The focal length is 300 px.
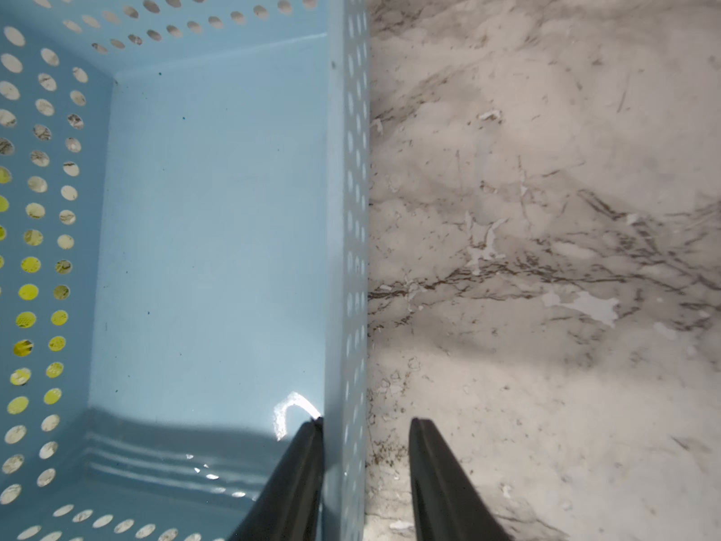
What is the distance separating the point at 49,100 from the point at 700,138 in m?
0.35

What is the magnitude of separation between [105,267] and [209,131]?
0.11 meters

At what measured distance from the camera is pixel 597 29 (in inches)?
6.00

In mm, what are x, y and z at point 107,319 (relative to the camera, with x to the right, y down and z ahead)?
(-171, 31, 202)

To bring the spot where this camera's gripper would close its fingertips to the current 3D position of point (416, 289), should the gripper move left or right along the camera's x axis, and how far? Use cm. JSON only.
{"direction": "right", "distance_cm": 3.0}

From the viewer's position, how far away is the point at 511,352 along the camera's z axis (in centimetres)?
15.2

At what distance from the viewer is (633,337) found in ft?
0.46

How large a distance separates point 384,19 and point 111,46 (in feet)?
0.57

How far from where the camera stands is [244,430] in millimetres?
178

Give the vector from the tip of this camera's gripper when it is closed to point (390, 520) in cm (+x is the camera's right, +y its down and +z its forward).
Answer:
(1.5, 7.2, 6.4)

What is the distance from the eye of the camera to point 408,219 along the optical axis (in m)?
0.17

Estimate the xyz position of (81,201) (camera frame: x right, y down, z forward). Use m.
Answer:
(-0.184, -0.042, 0.197)

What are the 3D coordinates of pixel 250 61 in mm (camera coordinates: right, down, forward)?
(-70, -125, 192)

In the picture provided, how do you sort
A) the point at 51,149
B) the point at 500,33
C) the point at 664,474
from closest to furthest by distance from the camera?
the point at 664,474 → the point at 500,33 → the point at 51,149

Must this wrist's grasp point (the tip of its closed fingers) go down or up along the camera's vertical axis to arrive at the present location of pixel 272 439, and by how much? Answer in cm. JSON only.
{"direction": "down", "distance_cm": 4.1}

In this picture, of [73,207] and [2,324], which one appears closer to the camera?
[2,324]

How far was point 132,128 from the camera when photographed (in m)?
0.21

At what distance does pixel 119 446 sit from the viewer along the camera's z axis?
19.5 centimetres

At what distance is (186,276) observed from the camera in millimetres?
192

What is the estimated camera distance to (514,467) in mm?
149

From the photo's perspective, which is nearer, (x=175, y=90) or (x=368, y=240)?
(x=368, y=240)

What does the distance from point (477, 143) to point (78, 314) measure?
10.45 inches

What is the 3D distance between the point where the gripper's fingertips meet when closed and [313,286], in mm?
93

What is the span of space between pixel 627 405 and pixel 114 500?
0.28m

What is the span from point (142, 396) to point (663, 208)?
30.4 centimetres

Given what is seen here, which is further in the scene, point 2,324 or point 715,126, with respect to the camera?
point 2,324

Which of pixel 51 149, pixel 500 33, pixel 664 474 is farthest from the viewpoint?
pixel 51 149
